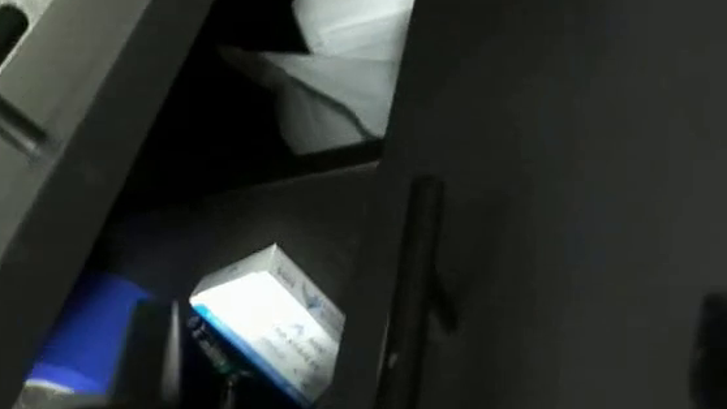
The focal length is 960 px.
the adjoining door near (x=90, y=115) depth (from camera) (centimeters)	27.3
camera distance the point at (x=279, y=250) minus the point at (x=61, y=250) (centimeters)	26.8
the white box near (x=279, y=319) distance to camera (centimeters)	52.0
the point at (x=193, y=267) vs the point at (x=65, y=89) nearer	point at (x=65, y=89)
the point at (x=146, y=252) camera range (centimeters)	53.2
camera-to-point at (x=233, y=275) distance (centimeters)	51.3
